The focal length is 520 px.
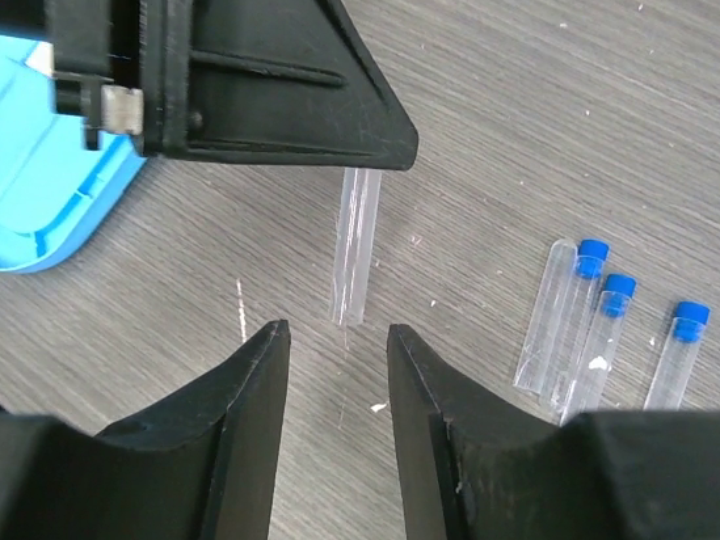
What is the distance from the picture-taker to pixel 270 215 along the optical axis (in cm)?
27.6

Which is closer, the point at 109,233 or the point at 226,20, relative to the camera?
the point at 226,20

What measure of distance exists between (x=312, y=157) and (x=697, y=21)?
25.8 cm

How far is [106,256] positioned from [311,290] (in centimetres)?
11.7

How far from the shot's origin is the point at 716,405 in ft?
0.780

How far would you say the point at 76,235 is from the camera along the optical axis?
269mm

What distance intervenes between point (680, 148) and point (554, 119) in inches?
2.51

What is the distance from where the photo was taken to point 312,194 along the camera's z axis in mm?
277

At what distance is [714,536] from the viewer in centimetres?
3.1

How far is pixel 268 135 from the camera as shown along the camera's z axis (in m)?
0.136

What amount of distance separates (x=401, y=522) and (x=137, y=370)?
0.152 m

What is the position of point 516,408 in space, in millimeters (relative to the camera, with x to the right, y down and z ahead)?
(25, 22, 84)

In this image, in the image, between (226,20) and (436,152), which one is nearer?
(226,20)

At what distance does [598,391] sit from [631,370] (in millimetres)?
21

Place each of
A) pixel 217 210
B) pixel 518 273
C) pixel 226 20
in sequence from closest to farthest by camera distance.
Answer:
pixel 226 20 < pixel 518 273 < pixel 217 210

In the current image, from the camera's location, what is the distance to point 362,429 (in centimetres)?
24.8

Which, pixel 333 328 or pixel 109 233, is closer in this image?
pixel 333 328

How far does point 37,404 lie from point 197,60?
0.231 metres

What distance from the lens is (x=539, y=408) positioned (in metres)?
0.243

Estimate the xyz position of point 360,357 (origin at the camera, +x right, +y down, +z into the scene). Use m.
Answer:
(0.000, 0.043, 0.256)

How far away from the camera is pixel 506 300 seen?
0.256 metres

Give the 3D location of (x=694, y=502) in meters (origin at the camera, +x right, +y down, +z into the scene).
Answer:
(0.021, 0.014, 0.032)

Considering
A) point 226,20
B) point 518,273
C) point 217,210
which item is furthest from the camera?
point 217,210
